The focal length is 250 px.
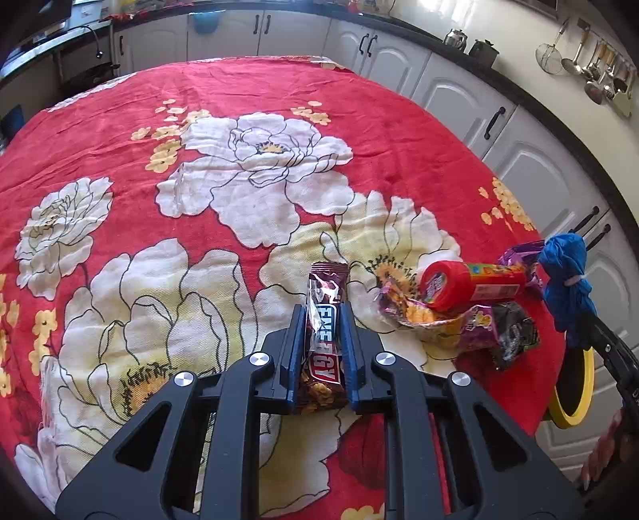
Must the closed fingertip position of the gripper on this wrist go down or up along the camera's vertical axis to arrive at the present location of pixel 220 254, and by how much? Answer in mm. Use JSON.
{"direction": "up", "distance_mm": 35}

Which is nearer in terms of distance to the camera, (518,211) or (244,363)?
(244,363)

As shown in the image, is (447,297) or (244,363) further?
(447,297)

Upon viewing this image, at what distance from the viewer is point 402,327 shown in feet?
0.440

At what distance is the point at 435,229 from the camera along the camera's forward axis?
0.617 ft

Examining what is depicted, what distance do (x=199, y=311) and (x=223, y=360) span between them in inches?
1.05

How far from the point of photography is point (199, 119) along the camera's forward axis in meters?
0.197

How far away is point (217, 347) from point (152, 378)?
37mm

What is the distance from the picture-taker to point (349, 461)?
0.086 metres

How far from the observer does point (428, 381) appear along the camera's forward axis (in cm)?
7.0

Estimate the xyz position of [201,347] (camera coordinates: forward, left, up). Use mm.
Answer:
(98, 54, -42)

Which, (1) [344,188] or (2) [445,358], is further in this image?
(1) [344,188]

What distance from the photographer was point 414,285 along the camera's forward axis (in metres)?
0.153

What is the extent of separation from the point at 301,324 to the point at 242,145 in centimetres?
16.1

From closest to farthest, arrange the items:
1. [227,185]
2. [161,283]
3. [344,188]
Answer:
1. [161,283]
2. [227,185]
3. [344,188]

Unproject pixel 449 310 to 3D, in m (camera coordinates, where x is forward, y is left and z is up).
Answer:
(0.132, -0.079, -0.034)

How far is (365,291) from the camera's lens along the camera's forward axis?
0.463ft

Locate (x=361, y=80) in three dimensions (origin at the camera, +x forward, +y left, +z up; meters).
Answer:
(0.387, -0.082, 0.338)

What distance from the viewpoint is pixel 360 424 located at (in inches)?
3.87

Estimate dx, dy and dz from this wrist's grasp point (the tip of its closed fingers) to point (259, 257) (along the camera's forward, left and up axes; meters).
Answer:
(0.005, 0.033, 0.033)

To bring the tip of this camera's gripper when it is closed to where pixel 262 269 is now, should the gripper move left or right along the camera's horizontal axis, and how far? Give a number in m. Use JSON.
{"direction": "left", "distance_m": 0.031}

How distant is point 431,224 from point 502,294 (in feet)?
0.273

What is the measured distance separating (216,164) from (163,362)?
142mm

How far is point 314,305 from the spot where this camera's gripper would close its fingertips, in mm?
16

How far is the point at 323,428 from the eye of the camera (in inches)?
3.70

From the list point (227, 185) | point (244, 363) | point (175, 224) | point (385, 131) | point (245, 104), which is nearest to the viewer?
point (244, 363)

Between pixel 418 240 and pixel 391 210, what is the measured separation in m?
0.032
